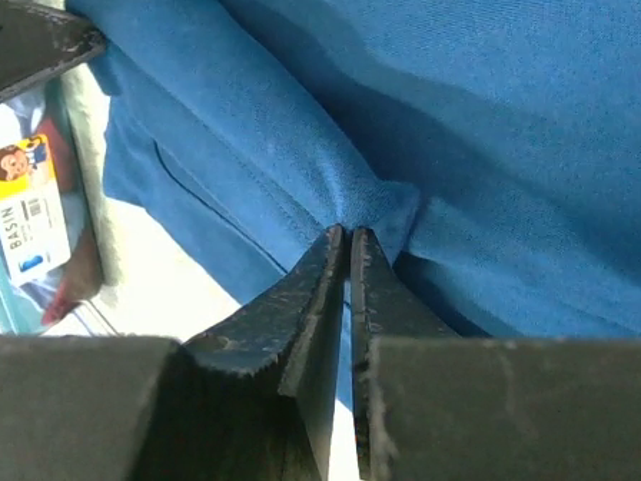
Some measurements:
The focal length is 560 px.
end effector to the sticker axial:
161 millimetres
the sticker L/R:
left
